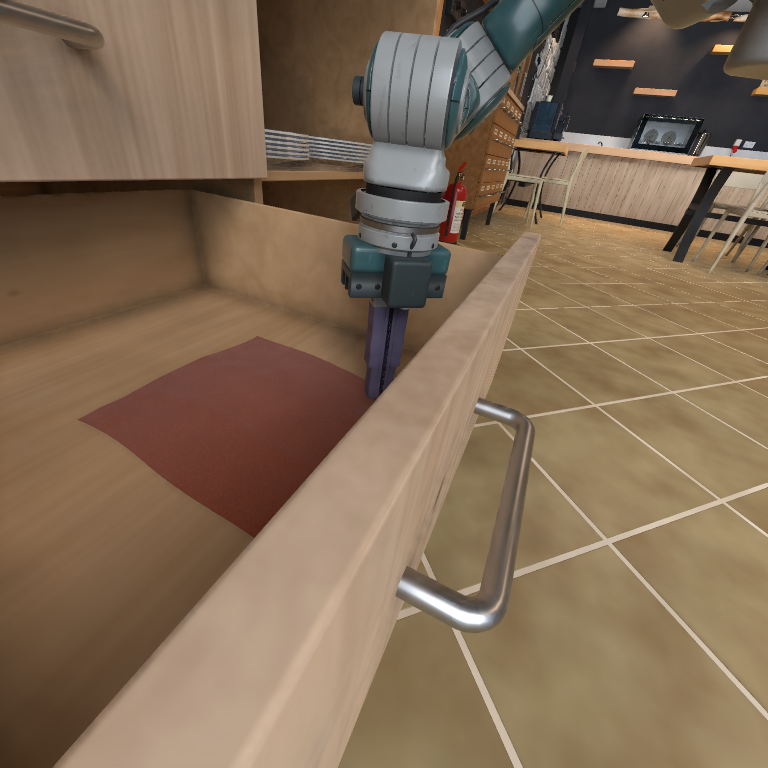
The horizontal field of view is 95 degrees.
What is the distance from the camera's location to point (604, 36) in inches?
221.80

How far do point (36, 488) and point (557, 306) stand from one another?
1826mm

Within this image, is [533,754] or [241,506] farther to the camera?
[533,754]

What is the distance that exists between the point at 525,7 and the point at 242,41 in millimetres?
286

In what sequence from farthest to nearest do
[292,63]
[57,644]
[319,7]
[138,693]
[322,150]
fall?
[292,63] → [319,7] → [322,150] → [57,644] → [138,693]

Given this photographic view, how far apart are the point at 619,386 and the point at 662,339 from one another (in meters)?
0.599

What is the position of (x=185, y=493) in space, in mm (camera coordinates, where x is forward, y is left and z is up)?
(241, 136, -75)

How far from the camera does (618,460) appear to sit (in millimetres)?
797

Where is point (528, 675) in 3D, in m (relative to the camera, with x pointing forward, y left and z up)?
(0.441, -0.181, -0.366)

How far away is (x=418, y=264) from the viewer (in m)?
0.253

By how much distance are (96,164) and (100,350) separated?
18.0 cm

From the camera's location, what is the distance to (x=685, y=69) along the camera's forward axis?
17.844 ft

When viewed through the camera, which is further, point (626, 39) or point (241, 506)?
point (626, 39)

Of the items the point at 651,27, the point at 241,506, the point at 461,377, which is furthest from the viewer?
the point at 651,27

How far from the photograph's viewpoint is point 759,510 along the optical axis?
2.354ft

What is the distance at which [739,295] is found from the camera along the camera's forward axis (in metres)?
2.252

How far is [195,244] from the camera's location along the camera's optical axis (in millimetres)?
520

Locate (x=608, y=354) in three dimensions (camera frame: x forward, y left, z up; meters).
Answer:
(1.274, -0.815, 0.107)

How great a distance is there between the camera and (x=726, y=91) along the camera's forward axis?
5.369 m

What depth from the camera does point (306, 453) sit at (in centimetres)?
28.5

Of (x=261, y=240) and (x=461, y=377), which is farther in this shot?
(x=261, y=240)

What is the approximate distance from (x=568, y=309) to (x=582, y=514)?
1.248 meters

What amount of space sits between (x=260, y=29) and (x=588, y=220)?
5.429 meters
